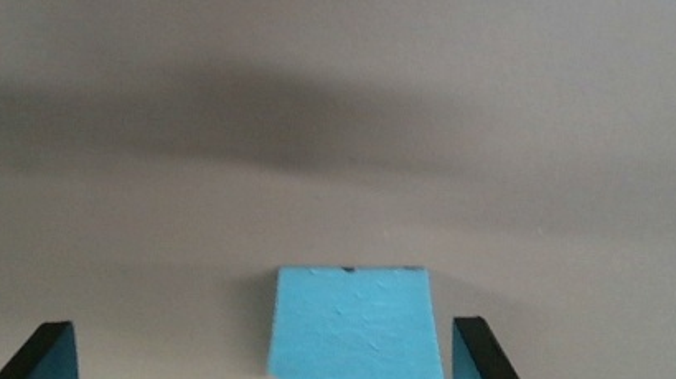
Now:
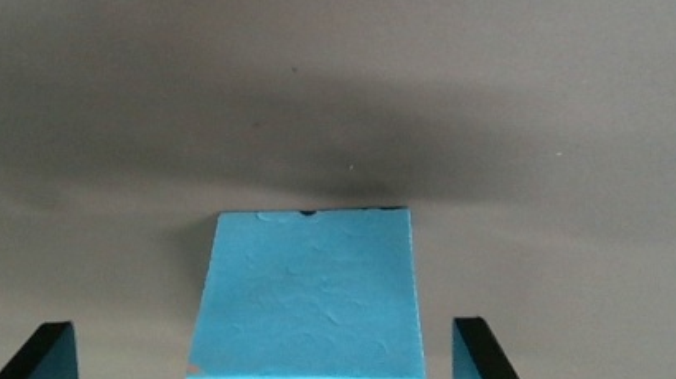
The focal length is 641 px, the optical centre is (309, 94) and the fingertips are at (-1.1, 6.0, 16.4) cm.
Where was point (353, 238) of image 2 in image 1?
[385, 289]
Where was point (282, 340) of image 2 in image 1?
[337, 360]
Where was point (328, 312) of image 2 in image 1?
[370, 341]
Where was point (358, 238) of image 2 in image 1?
[389, 289]
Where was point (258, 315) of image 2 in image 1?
[317, 342]
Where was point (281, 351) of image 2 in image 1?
[336, 368]
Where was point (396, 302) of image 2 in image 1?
[420, 335]
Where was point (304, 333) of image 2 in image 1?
[353, 355]
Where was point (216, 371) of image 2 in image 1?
out of view
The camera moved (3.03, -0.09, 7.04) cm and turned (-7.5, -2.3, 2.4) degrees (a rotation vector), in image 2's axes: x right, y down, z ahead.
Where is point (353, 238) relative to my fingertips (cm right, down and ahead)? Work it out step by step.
Match in image 1: (385, 289)
Lens distortion: small
Corrected for the turn = (385, 289) rotated by (7.5, 2.3, -2.4) degrees = (415, 197)
Shift in x = 415 - 353 = 62 px
Pixels from centre = 415 - 309 = 106 px
Depth = (focal length × move right - pixels from centre × move ahead) / shift = (641 × 3.03 - 106 × 7.04) / 62 = (1942.23 - 746.24) / 62 = 1195.99 / 62 = 19.3 cm
Right of the camera = (x - centre x) × depth / focal length = (353 - 309) × 19.3 / 641 = 1.3 cm
Down from the camera = (y - centre y) × depth / focal length = (238 - 94) × 19.3 / 641 = 4.3 cm
From the fingertips = (right, down, depth) - fingertips = (1.3, 4.3, 19.3) - (-1.1, 6.0, 16.4) = (2.4, -1.7, 2.9) cm
Between the fingers? no
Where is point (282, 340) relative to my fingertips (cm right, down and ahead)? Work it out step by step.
Match in image 1: (337, 360)
Lens distortion: small
Corrected for the turn = (337, 360) rotated by (7.5, 2.3, -2.4) degrees = (370, 265)
Shift in x = 370 - 282 = 88 px
Pixels from centre = 370 - 309 = 61 px
Depth = (focal length × move right - pixels from centre × move ahead) / shift = (641 × 3.03 - 61 × 7.04) / 88 = (1942.23 - 429.44) / 88 = 1512.79 / 88 = 17.2 cm
Right of the camera = (x - centre x) × depth / focal length = (282 - 309) × 17.2 / 641 = -0.7 cm
Down from the camera = (y - centre y) × depth / focal length = (340 - 94) × 17.2 / 641 = 6.6 cm
From the fingertips = (right, down, depth) - fingertips = (-0.7, 6.6, 17.2) - (-1.1, 6.0, 16.4) = (0.4, 0.6, 0.8) cm
Between the fingers? maybe
